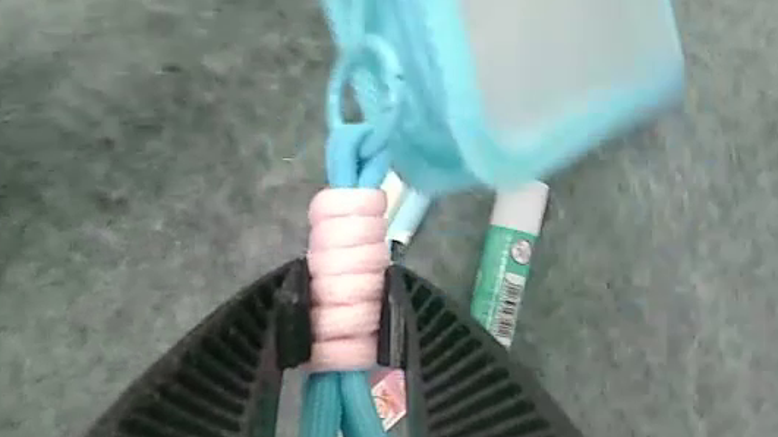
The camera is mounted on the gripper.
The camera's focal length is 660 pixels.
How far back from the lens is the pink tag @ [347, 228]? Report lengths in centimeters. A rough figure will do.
13 centimeters

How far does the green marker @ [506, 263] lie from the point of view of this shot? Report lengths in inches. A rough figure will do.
11 inches

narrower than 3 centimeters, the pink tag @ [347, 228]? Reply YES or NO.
YES

